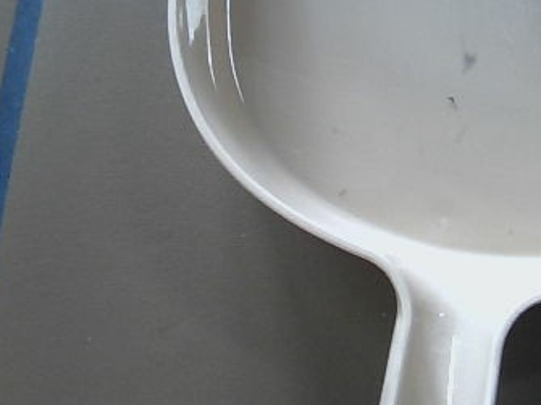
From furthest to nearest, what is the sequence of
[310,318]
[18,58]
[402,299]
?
1. [18,58]
2. [310,318]
3. [402,299]

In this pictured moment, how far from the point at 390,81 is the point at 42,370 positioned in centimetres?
16.5

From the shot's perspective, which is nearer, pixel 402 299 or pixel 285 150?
pixel 402 299

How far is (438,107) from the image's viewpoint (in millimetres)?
276

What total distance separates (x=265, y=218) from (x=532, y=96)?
0.359ft

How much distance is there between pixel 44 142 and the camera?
11.29 inches

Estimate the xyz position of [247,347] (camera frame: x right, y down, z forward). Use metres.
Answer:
(-0.008, 0.052, 0.271)

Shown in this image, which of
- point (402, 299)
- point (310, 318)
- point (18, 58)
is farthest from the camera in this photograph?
point (18, 58)

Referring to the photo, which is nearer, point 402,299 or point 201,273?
point 402,299

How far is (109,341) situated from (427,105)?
14.5 centimetres

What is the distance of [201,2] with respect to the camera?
0.897 feet

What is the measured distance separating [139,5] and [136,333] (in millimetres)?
124

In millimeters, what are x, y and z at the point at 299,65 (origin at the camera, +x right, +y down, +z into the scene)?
(11, -51, 281)

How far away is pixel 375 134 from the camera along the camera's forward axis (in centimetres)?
27.6

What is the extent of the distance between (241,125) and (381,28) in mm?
65

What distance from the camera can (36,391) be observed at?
0.899ft

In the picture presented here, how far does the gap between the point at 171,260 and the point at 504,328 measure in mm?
126

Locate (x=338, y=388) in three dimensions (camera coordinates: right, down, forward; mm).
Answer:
(24, 66, 266)

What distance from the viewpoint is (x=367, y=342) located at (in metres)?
0.268

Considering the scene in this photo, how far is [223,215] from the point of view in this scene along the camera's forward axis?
0.278 m

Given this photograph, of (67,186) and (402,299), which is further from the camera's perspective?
(67,186)

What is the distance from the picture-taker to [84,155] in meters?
0.285

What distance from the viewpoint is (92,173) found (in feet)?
0.932
